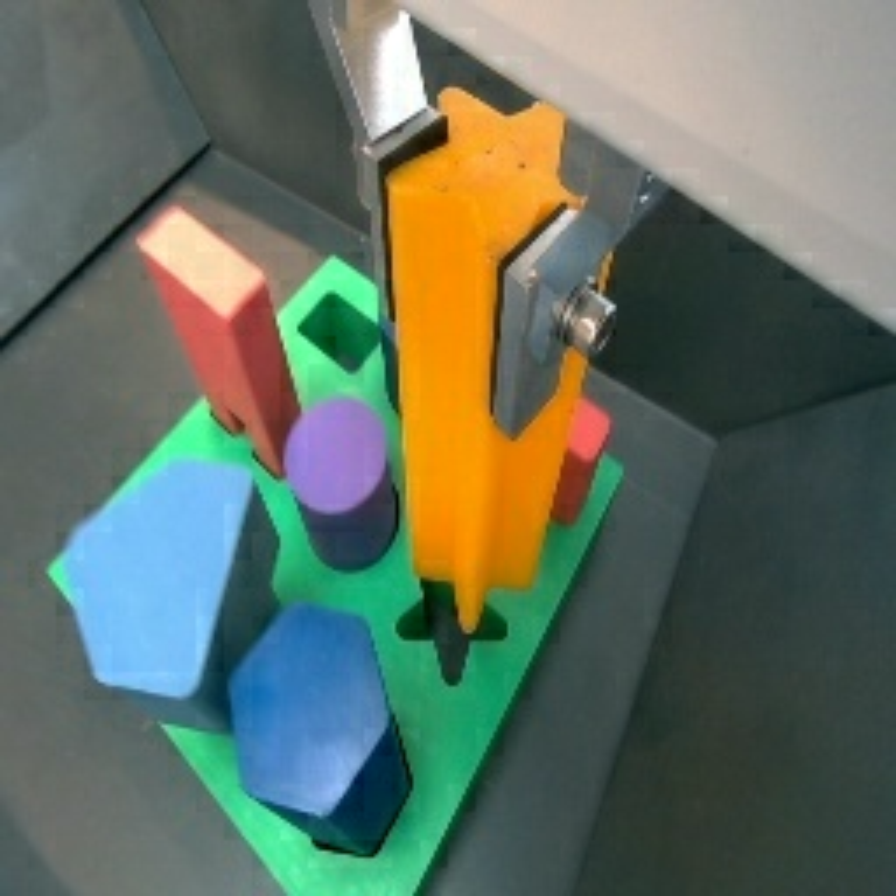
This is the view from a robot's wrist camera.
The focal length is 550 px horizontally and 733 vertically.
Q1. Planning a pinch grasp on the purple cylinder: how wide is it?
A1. ~4.3 cm

